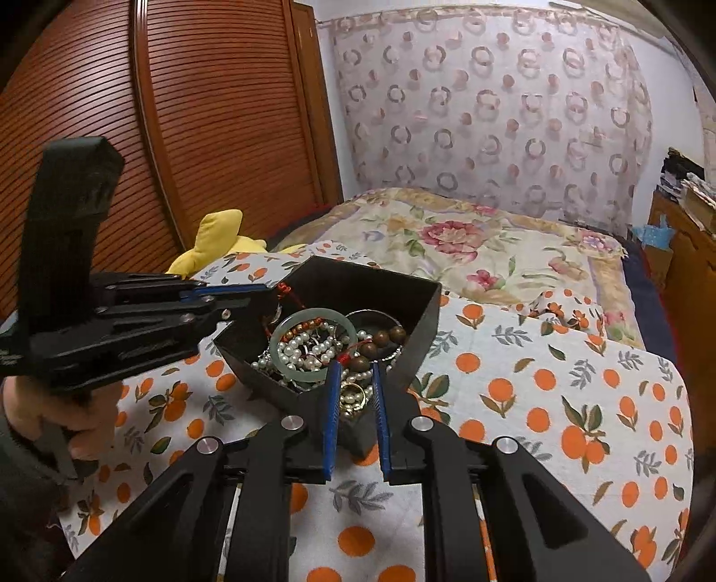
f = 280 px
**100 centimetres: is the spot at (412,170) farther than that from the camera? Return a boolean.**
True

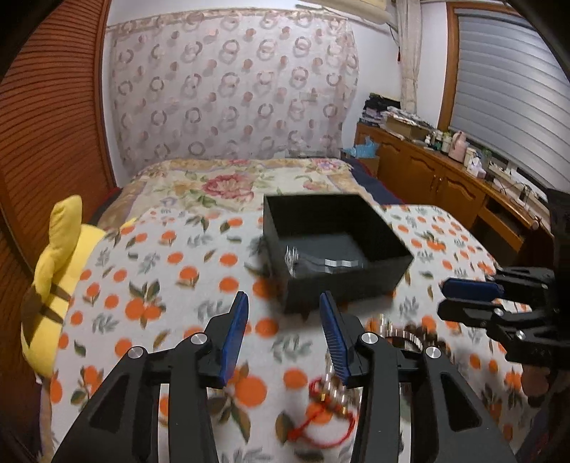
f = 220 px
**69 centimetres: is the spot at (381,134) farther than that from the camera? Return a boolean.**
True

